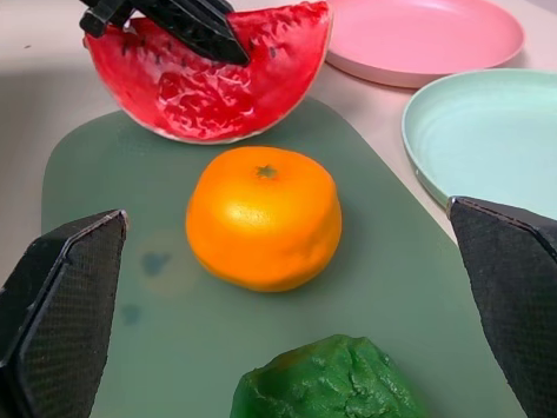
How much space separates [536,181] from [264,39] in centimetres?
19.8

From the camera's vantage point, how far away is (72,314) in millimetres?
70

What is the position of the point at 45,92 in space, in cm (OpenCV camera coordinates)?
(-19.3, -9.7, 36.7)

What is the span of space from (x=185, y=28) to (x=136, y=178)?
0.10m

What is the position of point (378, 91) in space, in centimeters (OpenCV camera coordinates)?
(8.3, -9.8, 39.1)

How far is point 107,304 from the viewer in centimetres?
8.7

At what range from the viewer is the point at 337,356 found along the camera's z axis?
157 millimetres

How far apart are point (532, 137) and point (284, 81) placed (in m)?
0.19

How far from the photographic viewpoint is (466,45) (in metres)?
0.45

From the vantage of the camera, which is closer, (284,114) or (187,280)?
(187,280)

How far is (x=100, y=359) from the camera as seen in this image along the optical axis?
0.270 feet

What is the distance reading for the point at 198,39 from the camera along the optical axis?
273mm

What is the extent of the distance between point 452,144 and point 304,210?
0.596 ft

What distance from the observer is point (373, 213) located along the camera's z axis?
0.925 feet

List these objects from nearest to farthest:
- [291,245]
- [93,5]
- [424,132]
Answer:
[291,245], [93,5], [424,132]

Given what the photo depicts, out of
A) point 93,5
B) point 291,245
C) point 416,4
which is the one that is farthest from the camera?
point 416,4

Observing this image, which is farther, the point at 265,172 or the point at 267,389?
the point at 265,172

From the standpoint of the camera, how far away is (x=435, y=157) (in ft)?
1.06

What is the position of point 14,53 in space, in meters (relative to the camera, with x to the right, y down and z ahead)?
(-0.252, -0.148, 0.418)

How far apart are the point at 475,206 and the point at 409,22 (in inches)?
17.97

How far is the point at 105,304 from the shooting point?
0.09 m

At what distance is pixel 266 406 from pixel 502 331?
8.2 cm

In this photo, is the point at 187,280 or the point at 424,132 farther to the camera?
the point at 424,132
